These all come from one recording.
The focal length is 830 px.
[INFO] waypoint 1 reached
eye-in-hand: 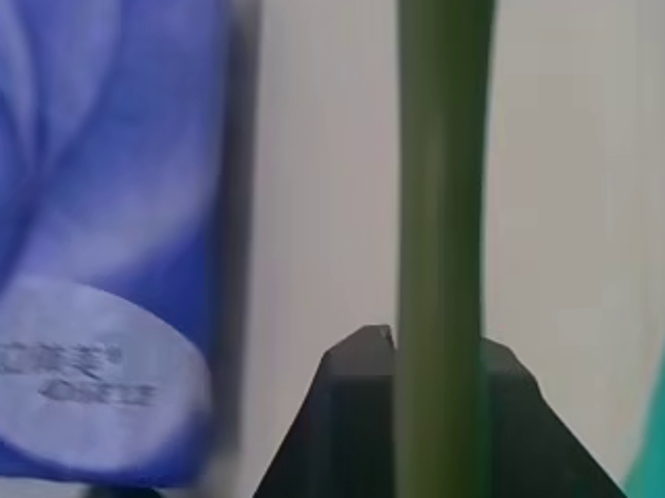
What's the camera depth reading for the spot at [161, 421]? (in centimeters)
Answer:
37.3 cm
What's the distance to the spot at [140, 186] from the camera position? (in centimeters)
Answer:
37.7 cm
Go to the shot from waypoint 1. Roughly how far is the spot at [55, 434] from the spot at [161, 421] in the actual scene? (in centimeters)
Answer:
4.8 cm
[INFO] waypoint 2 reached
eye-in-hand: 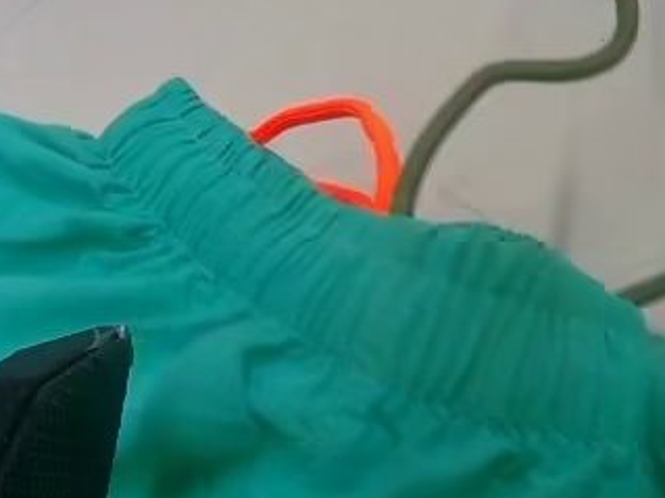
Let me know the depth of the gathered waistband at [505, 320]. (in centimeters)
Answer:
10.9 cm
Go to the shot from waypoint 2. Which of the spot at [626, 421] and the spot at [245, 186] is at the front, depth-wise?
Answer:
The spot at [626, 421]
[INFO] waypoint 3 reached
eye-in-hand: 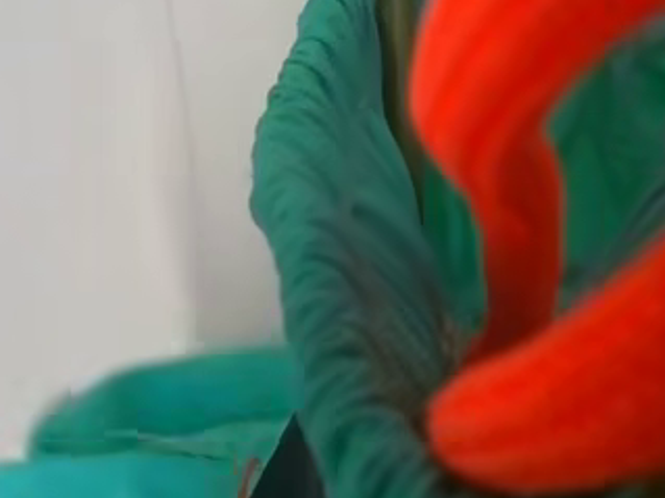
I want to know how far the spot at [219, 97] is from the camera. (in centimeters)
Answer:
23.4 cm
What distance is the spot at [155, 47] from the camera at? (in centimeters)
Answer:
25.0 cm
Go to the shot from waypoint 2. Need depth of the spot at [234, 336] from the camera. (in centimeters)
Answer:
11.8 cm
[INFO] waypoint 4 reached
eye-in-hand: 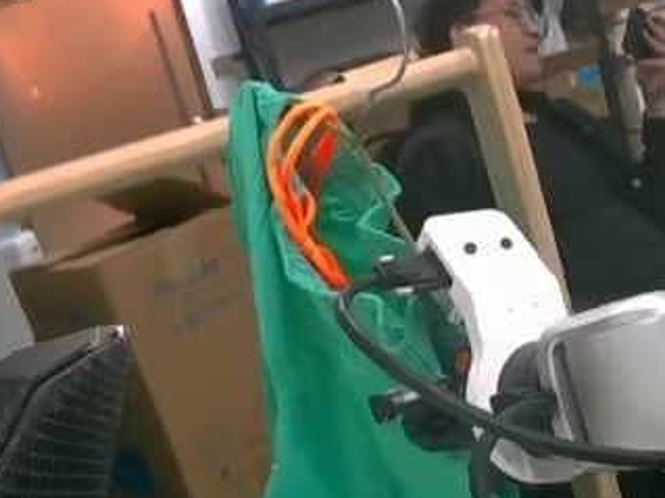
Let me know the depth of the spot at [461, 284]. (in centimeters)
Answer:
33.5 cm
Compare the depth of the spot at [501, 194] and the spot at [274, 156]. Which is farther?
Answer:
The spot at [501, 194]
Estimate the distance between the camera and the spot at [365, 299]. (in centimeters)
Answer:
35.8 cm
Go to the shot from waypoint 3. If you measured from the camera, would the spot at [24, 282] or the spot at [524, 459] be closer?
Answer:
The spot at [524, 459]
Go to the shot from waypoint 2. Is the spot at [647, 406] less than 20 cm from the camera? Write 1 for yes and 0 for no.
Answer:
1
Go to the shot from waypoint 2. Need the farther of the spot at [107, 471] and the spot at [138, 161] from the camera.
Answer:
The spot at [138, 161]
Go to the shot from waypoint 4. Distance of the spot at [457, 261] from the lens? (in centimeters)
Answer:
34.2 cm
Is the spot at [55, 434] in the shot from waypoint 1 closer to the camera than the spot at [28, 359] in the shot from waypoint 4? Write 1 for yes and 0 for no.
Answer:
0
